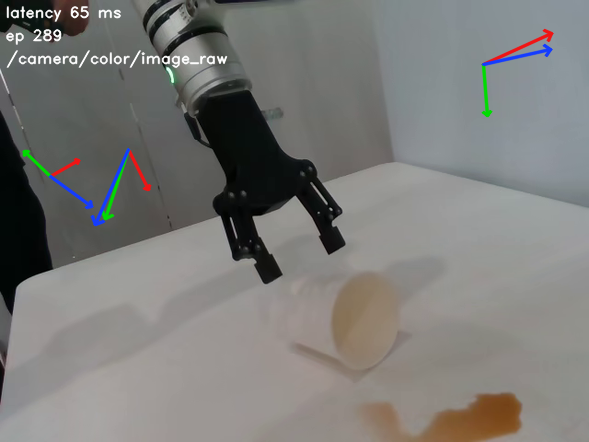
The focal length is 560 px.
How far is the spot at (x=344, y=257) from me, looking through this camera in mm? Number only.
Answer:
597
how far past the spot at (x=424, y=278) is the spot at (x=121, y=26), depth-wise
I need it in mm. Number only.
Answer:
1028
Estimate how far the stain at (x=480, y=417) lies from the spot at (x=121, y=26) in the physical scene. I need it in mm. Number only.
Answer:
1499
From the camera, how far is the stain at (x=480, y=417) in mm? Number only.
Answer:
336
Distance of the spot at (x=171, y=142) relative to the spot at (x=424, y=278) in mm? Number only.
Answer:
1322
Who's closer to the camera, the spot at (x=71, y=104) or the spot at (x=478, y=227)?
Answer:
spot at (x=478, y=227)
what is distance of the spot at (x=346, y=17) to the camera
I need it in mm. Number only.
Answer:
1162
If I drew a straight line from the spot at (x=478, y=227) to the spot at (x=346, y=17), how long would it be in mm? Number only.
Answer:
716
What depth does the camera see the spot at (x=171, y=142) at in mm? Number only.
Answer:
1701
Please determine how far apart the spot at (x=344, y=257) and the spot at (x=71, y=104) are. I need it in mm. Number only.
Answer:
1255
